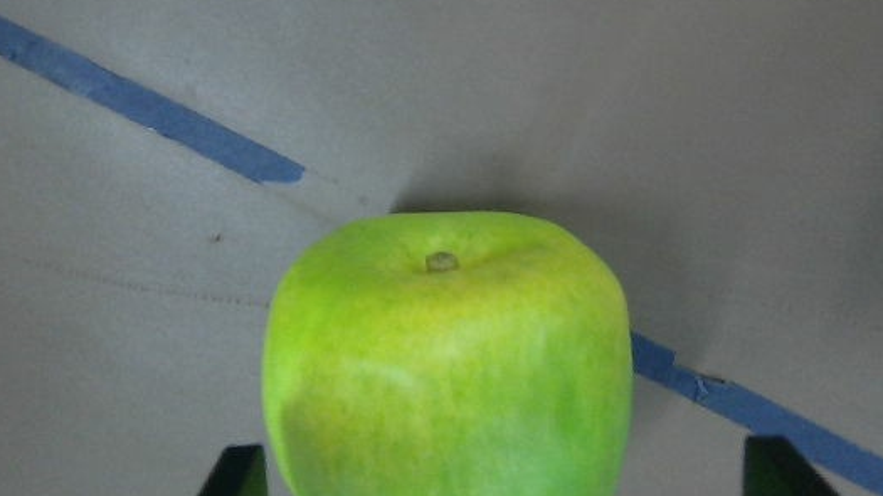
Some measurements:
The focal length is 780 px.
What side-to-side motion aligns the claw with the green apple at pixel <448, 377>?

11 millimetres left

